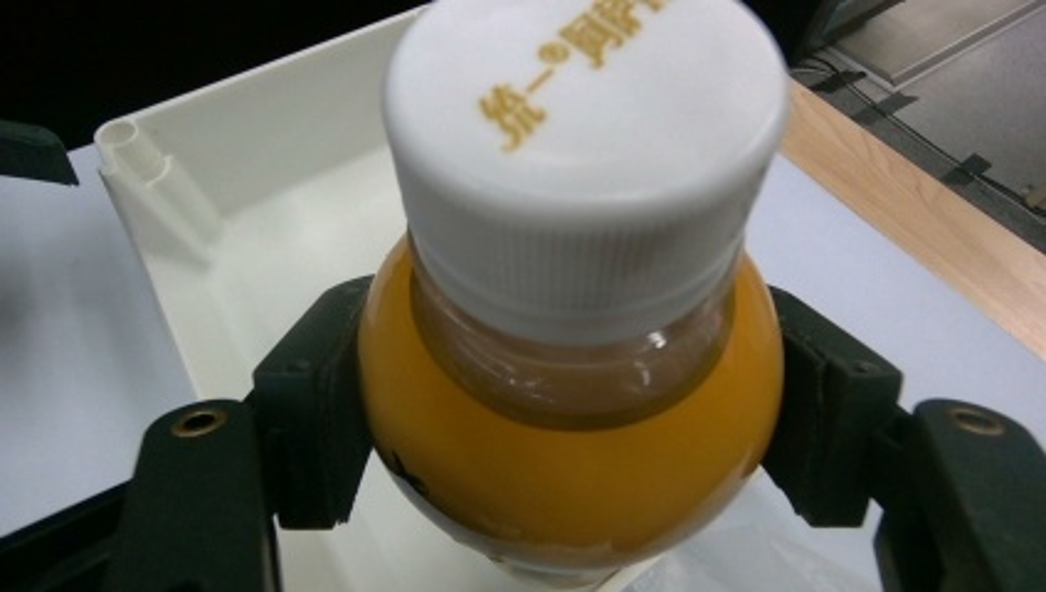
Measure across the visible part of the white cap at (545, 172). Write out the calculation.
True size ≈ 3.4 cm
Edges: (398, 172), (763, 172)
Size in pixels = 763 - 398 = 365 px
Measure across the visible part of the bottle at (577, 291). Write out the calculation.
True size ≈ 6.1 cm
Edges: (371, 288), (766, 295)
Size in pixels = sqrt((766 - 371)^2 + (295 - 288)^2) = 395 px
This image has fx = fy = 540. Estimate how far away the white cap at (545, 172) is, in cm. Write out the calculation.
Distance from the camera = focal length * true size / size in pixels = 540 * 3.4 / 365 = 5.0 cm
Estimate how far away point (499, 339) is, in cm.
6.2
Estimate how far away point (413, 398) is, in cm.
7.4
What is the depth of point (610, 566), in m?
0.075
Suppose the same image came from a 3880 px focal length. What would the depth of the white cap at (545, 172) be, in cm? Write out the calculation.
Distance from the camera = focal length * true size / size in pixels = 3880 * 3.4 / 365 = 36.1 cm
